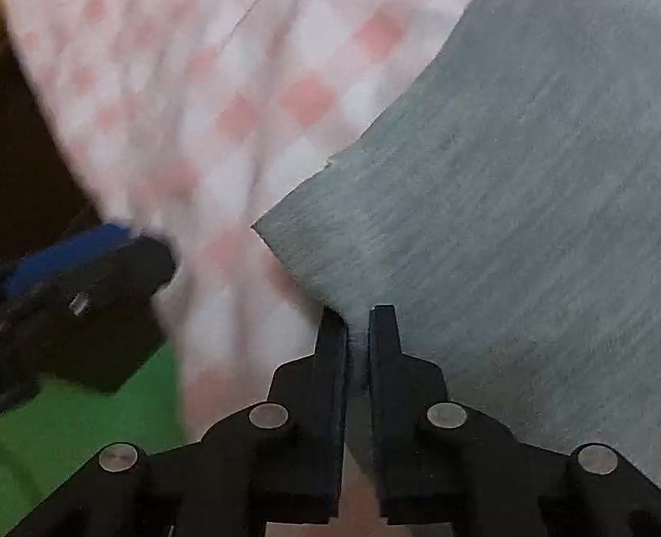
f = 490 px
**Question:** camera to the spot at pixel (430, 512) distance pls
**Answer:** ~2.7 inches.

**Question:** The spot at pixel (394, 21): less than 10 inches from camera?
**Answer:** Yes.

**Question:** Estimate how far from the lens the spot at pixel (223, 378) is.
**Answer:** ~7.0 inches.

**Question:** Seen from the camera, which is farther off, the spot at pixel (193, 109) or the spot at pixel (387, 487)?
**Answer:** The spot at pixel (193, 109).

**Question:** i need the depth for the spot at pixel (315, 366)
**Answer:** ~3.9 inches.

**Question:** How far off is the spot at pixel (540, 15) from whoever took this picture?
**Answer:** ~4.2 inches.

